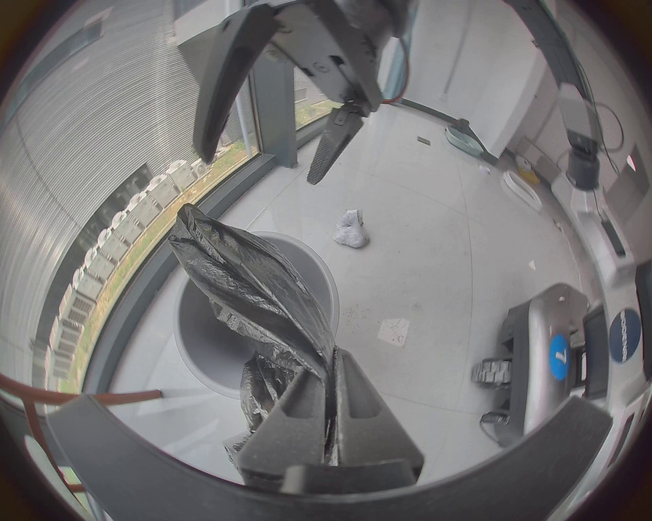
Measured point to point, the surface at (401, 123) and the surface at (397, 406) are 1.99 meters apart.
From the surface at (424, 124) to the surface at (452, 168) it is 1.02 meters.
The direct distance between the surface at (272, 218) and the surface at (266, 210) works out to 0.05 meters.
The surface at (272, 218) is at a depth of 0.59 meters.
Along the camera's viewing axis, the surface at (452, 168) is 0.93 meters out.
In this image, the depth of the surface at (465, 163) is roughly 1.02 meters.
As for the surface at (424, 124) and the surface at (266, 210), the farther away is the surface at (424, 124).
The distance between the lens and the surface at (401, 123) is 1.32 meters.
